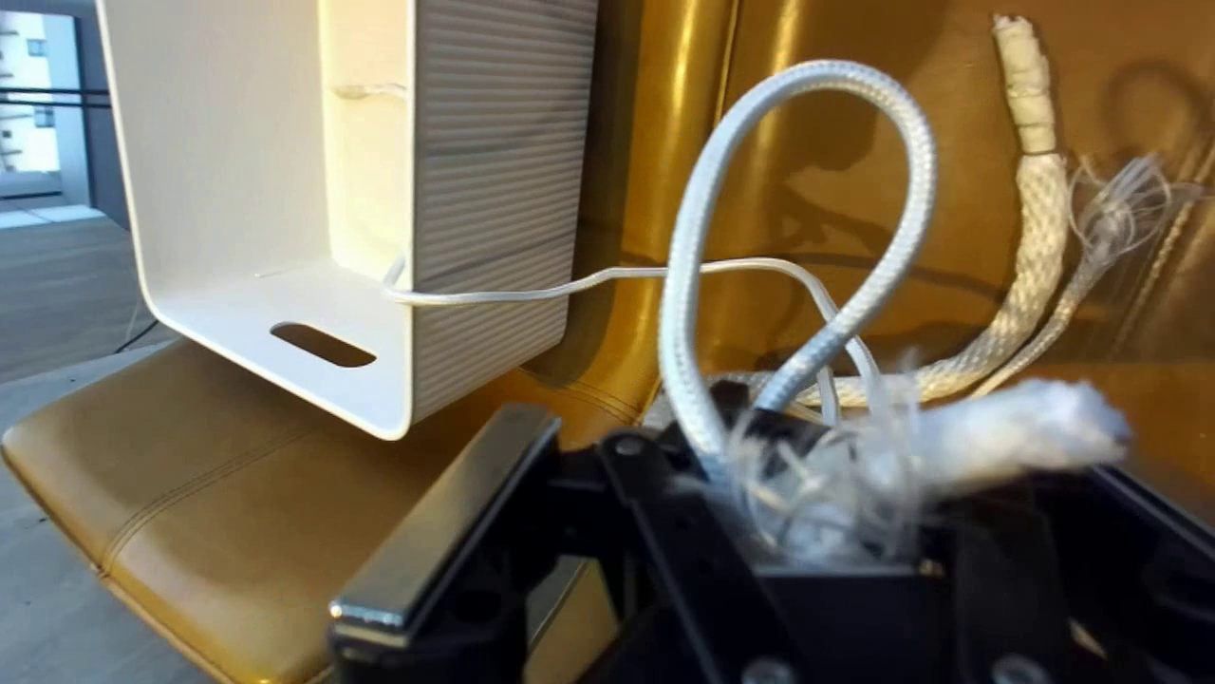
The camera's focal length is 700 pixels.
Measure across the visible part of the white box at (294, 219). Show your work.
True span ≈ 32.5 cm
Edge pixels: (131, 219), (575, 219)
Apparent span = 575 − 131 = 444 px
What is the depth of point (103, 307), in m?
1.983
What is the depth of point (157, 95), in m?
0.488
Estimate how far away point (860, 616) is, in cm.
8.8
